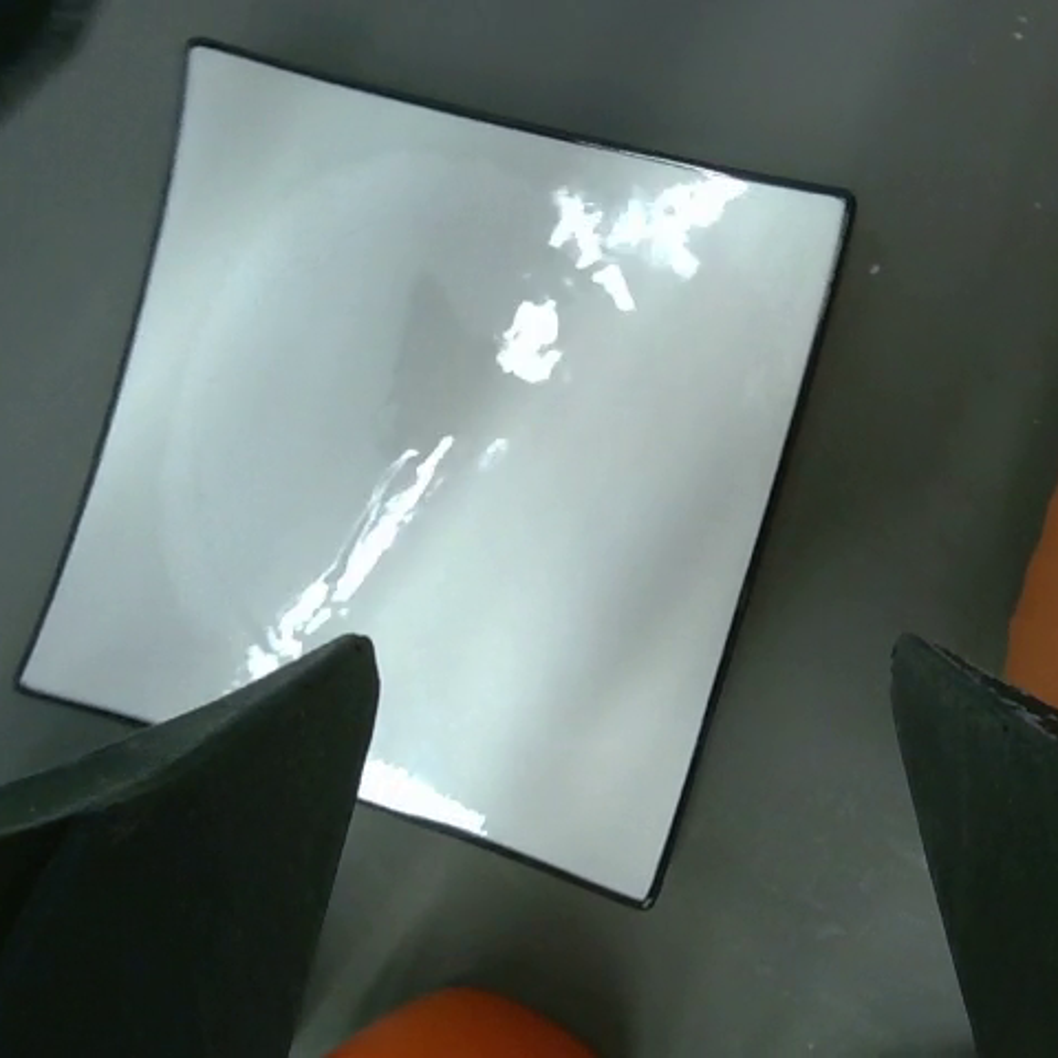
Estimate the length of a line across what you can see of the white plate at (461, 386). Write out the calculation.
Real size ≈ 20.9 cm
Edge pixels: (122, 382), (751, 552)
Size in pixels = √((751 − 122)² + (552 − 382)²) = 652 px
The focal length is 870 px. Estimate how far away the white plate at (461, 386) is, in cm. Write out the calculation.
Depth = focal length × real size ÷ size in pixels = 870 × 20.9 ÷ 652 = 27.9 cm
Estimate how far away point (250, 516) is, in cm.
27.5
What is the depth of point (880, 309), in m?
0.265
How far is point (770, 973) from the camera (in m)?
0.263
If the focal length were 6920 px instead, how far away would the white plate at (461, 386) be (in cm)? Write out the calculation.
Depth = focal length × real size ÷ size in pixels = 6920 × 20.9 ÷ 652 = 221.8 cm
